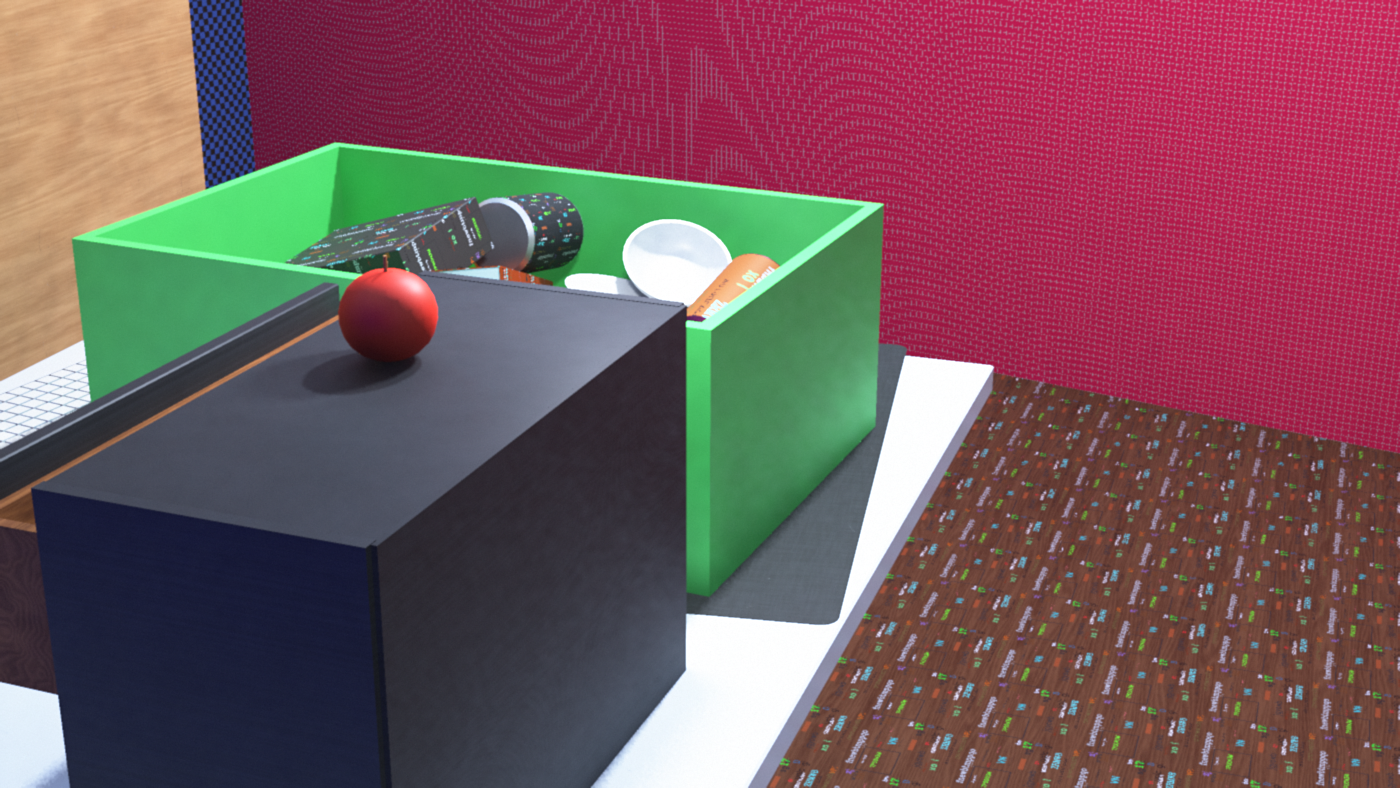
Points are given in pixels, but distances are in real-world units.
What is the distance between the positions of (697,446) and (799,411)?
0.195m

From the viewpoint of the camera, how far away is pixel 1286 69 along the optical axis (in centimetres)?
384.4

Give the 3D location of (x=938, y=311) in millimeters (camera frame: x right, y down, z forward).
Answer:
(555, -192, 4438)

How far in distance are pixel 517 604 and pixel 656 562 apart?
0.218m

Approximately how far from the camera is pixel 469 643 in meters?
1.037

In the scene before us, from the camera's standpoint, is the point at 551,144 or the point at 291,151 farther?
the point at 291,151

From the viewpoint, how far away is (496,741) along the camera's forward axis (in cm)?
108.7

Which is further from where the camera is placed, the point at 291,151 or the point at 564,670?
the point at 291,151

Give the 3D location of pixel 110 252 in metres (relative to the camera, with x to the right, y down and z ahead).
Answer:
(-0.503, -0.121, 1.627)

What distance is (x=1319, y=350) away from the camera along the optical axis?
3.979 metres

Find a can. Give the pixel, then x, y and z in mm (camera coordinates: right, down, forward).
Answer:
(532, 232), at (-153, -148, 1745)

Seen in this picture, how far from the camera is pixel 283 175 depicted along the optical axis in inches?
74.25

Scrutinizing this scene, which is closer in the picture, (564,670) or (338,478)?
(338,478)

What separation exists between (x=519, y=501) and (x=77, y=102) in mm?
1148

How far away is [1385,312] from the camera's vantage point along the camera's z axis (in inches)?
152.85

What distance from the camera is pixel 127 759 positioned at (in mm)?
1029

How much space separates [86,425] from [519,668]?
29.4 centimetres

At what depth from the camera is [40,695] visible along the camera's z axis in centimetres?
134.4
